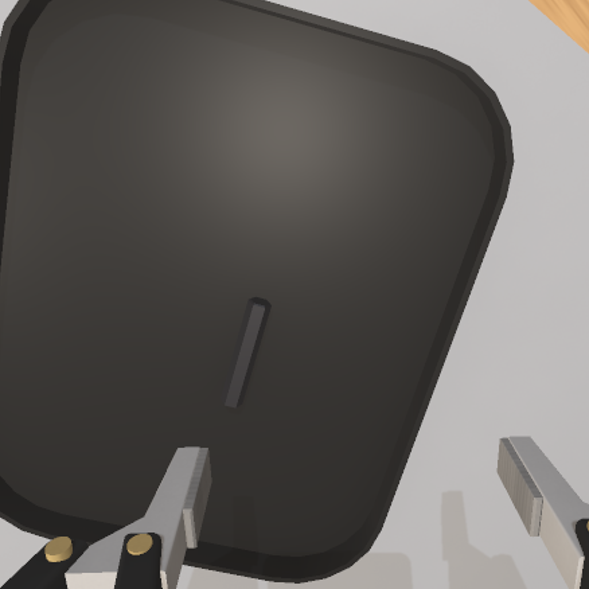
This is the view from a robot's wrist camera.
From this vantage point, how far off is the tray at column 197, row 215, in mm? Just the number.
183
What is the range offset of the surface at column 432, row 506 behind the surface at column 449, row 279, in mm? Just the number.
37
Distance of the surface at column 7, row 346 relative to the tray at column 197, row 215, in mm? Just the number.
84
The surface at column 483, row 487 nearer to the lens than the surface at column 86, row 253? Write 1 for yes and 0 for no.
0
